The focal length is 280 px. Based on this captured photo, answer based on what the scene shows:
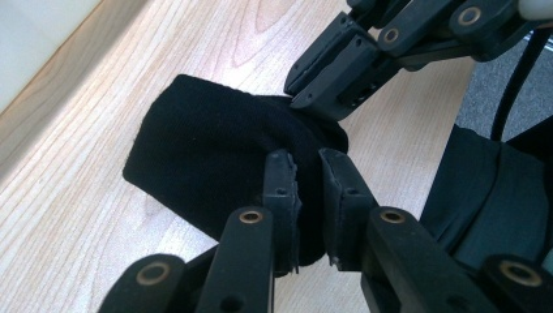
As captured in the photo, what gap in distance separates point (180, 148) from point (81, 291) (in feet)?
0.339

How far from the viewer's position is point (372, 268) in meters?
0.070

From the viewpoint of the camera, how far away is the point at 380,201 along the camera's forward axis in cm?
15.7

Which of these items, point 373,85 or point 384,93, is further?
point 384,93

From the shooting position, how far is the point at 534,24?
8.0cm

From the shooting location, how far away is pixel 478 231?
0.722 ft

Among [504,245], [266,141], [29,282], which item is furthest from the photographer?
[504,245]

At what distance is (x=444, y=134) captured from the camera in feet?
0.557

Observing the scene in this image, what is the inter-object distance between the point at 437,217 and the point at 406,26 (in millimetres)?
179

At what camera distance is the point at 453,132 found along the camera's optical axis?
0.252 metres

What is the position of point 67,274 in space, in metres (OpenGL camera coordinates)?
(-0.104, -0.058, -0.139)

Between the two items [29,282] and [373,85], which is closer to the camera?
[373,85]

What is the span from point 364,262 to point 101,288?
0.132m

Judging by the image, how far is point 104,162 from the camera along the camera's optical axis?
6.01 inches

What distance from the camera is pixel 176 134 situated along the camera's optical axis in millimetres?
91

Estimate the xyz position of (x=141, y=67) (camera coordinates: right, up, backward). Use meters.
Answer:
(-0.080, 0.053, -0.167)

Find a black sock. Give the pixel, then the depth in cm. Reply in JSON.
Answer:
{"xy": [215, 157], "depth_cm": 9.5}

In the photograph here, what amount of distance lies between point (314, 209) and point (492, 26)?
0.237 ft
